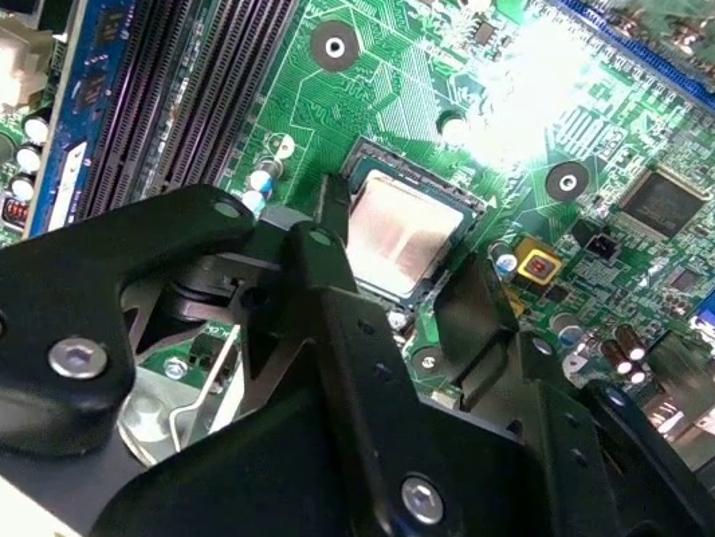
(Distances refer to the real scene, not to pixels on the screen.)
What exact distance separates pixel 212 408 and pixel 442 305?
9.4 centimetres

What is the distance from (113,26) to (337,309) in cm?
8.1

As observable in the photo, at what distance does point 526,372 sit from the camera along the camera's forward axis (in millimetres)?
110

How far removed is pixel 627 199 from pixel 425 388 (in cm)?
9.1

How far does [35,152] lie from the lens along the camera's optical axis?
0.134 meters

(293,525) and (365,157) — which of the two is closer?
(293,525)

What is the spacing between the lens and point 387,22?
131 millimetres

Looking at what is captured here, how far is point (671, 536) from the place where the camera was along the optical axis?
0.093m

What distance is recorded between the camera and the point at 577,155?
148 millimetres

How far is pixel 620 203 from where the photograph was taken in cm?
15.4

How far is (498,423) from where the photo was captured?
0.106 metres

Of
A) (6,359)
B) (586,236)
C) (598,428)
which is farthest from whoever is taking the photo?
(586,236)

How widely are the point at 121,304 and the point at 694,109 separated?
0.149 metres

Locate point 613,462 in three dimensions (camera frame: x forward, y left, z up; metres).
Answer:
(0.107, -0.053, -0.040)

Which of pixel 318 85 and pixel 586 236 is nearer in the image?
pixel 318 85

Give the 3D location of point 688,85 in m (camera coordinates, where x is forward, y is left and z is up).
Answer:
(0.129, -0.081, 0.045)

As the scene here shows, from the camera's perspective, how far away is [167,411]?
205 millimetres

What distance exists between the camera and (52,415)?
0.060 m

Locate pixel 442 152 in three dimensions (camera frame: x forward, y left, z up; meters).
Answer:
(0.147, -0.023, 0.032)

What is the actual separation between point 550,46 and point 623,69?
21 millimetres

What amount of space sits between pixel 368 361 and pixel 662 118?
11.5 centimetres

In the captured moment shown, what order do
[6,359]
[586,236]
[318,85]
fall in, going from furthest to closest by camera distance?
[586,236] > [318,85] > [6,359]

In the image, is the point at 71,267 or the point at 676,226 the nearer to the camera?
the point at 71,267
